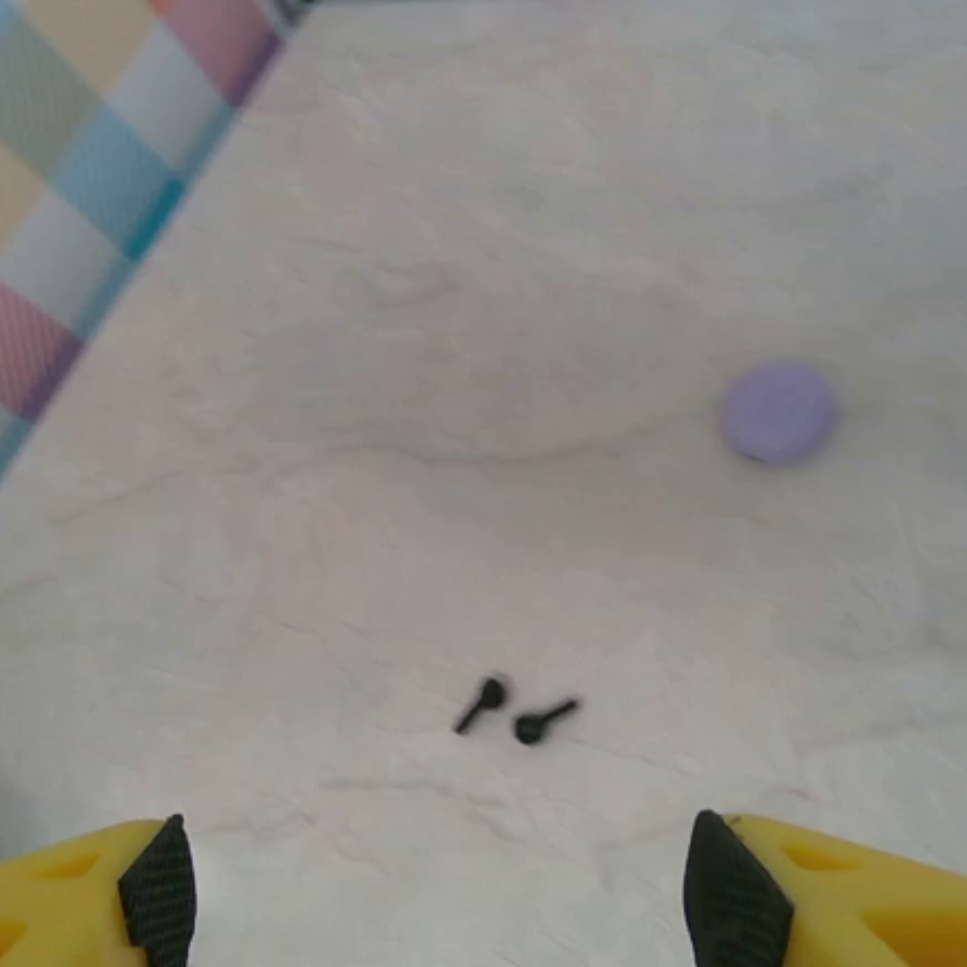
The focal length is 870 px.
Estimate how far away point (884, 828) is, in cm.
33.0
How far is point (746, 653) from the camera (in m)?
0.38
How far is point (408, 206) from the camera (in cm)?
60.0
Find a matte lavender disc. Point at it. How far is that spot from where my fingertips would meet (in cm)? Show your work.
Where the fingertips would meet: at (437, 862), depth ~ 9.3 cm
Matte lavender disc: at (773, 410), depth ~ 41.2 cm
Ahead = object depth - fingertip depth = 41.2 - 9.3 = 31.9 cm
Right of the fingertips ~ 16.5 cm
Down from the fingertips ~ -9.4 cm
Straight-line distance = sqrt(ahead**2 + right**2 + down**2) = sqrt(31.9**2 + 16.5**2 + (-9.4)**2) = 37.1 cm
